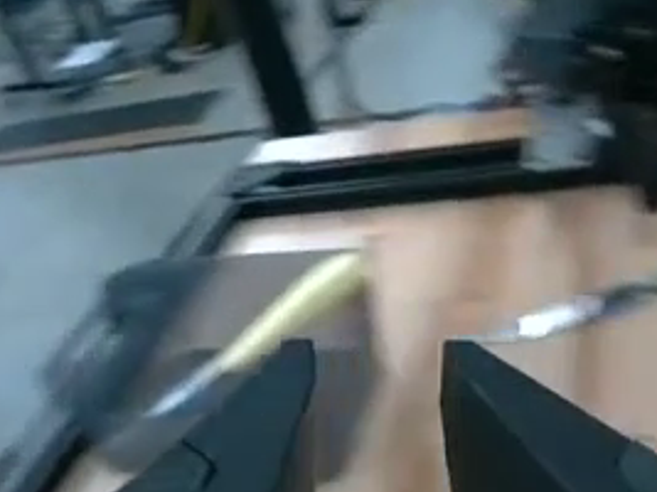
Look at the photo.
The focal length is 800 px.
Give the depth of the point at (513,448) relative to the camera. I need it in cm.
7.8
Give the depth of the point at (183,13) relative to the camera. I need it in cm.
456.9
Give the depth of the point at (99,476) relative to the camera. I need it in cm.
52.3
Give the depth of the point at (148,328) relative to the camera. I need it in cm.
60.4
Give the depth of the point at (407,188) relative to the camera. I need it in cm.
72.9
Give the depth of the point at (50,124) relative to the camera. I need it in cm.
422.2
